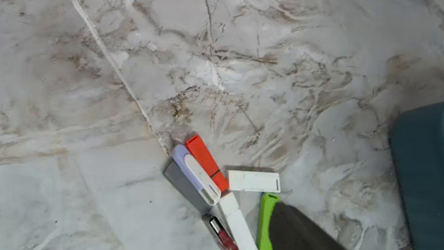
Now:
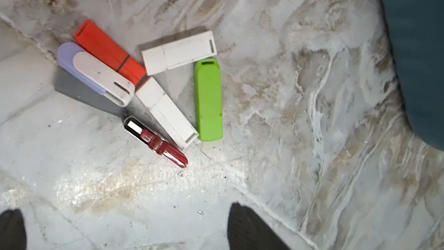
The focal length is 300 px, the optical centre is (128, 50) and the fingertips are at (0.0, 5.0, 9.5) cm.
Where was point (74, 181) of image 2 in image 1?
out of view
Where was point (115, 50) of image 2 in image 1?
[211, 162]
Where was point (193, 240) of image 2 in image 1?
out of view
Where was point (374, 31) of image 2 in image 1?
[397, 220]
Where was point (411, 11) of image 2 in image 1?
[430, 212]
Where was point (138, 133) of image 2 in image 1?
[216, 232]
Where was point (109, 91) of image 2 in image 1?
[205, 189]
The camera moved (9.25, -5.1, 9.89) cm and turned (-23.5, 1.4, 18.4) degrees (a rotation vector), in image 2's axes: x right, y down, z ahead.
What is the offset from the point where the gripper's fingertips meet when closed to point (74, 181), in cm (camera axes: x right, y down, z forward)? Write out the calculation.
Same point in image 1: out of view, so can't triangulate
Depth ≈ 22.0 cm
Right of the camera ≈ -4.0 cm
Down from the camera ≈ 8.9 cm
Offset = (right, down, depth) − fingertips = (-4.0, 8.9, 22.0) − (0.0, 5.0, 9.5) = (-4.0, 3.9, 12.5) cm
Would closing now pinch that exact spot? no
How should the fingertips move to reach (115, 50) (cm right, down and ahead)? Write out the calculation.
Same point in image 1: (211, 162)
Lens distortion: small
Without the rotation = (211, 162) rotated by (23.5, -1.4, -18.4) degrees = (210, 7)
Parallax in x = 210 − 115 = 95 px
Pixels from centre = 210 − 128 = 82 px
Depth = (focal length × move right − pixels from centre × move ahead) ÷ parallax = (300 × 9.25 − 82 × 9.89) ÷ 95 = (2775 − 810.98) ÷ 95 = 1964.02 ÷ 95 = 20.7 cm
Right of the camera = (x − centre x) × depth ÷ focal length = (115 − 128) × 20.7 ÷ 300 = -0.9 cm
Down from the camera = (y − centre y) × depth ÷ focal length = (50 − 50) × 20.7 ÷ 300 = 0.0 cm
Offset = (right, down, depth) − fingertips = (-0.9, 0.0, 20.7) − (0.0, 5.0, 9.5) = (-0.9, -5.0, 11.2) cm
Would closing now pinch that exact spot? no
